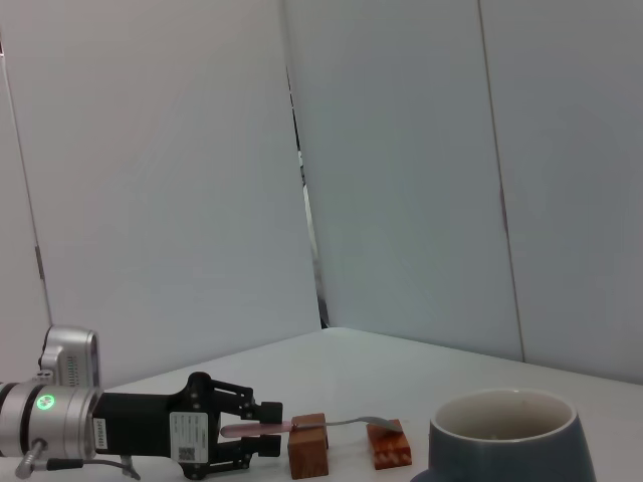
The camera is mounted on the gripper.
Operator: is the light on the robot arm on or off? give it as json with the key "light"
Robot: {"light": "on"}
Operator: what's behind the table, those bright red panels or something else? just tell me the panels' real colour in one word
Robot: white
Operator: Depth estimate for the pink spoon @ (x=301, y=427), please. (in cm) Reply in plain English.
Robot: 51.8 centimetres or so.
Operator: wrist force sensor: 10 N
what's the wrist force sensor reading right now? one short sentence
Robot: the wrist force sensor reads 10 N.
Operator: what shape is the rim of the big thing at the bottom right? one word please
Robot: round
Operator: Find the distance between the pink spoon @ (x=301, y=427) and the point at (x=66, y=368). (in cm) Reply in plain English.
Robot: They're about 20.4 centimetres apart.
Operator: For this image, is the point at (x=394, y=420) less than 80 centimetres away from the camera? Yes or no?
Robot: yes
